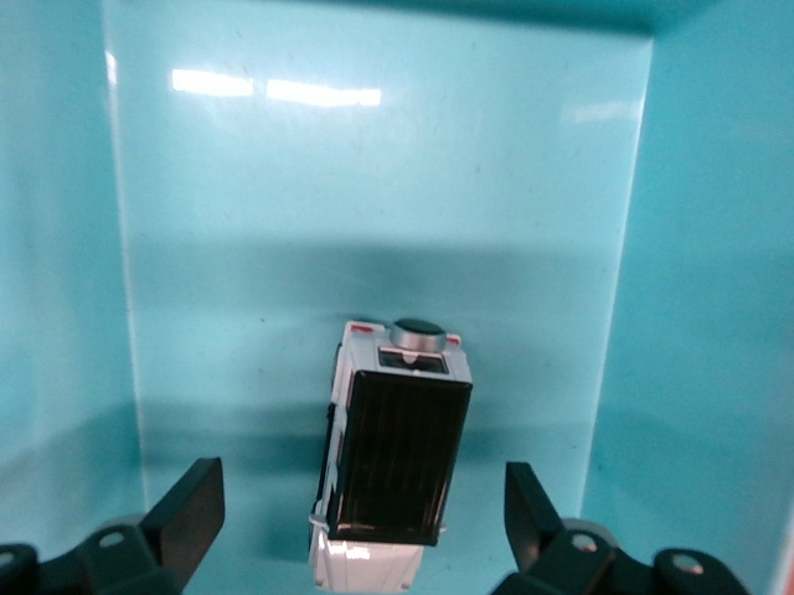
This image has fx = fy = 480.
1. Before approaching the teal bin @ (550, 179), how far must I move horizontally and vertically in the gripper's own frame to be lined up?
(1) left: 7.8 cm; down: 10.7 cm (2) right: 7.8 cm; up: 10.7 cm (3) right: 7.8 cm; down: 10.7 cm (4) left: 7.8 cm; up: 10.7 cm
(2) right: 7.8 cm; up: 10.7 cm
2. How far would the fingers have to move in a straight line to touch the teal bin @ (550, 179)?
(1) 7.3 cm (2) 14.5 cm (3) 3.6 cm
(2) 14.5 cm
